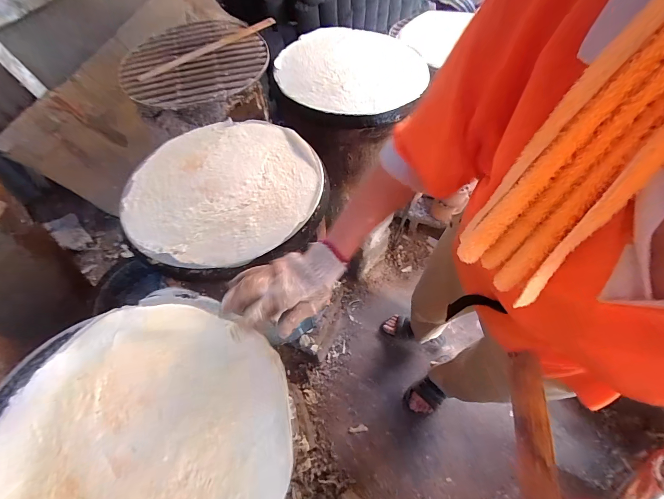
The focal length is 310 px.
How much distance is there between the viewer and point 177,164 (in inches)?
24.26

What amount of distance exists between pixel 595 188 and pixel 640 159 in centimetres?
2.7

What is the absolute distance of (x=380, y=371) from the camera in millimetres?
1141

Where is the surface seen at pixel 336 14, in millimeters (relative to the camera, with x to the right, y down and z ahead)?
(23, -1079, 1424)

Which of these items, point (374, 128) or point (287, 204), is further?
point (374, 128)

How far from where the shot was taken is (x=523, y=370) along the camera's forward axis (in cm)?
27.0

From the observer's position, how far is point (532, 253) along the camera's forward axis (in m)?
0.233

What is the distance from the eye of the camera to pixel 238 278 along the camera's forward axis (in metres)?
0.451

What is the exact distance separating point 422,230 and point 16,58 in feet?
5.909

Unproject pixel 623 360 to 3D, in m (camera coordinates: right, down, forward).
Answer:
(0.238, 0.091, 0.252)

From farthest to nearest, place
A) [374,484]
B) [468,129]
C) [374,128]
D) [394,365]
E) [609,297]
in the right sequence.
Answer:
[394,365] → [374,484] → [374,128] → [468,129] → [609,297]

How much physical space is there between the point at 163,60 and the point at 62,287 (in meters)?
0.783

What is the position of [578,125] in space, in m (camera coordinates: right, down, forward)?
(0.131, -0.066, 0.165)

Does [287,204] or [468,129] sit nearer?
[468,129]

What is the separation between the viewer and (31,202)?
52.36 inches

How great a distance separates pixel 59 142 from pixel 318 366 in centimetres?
141.1

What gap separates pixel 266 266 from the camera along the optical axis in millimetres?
448

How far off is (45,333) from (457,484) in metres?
1.373

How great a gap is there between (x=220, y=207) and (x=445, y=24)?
3.287ft

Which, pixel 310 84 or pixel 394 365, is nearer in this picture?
pixel 310 84

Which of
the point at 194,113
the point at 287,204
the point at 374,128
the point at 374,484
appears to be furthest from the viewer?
the point at 374,484

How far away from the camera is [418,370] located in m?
1.152

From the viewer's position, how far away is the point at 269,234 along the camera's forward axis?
0.518 m
